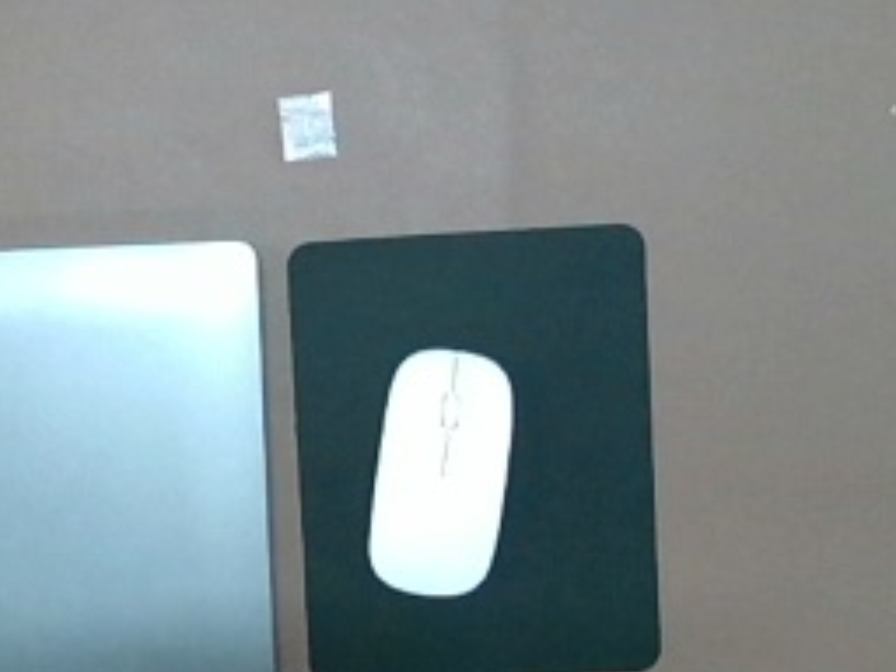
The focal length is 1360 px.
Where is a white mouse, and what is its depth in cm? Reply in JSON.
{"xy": [446, 428], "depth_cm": 62.5}
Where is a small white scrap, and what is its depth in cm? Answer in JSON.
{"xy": [306, 113], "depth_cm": 62.1}
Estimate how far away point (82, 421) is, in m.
0.626
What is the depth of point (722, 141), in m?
0.615
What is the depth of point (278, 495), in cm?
63.1
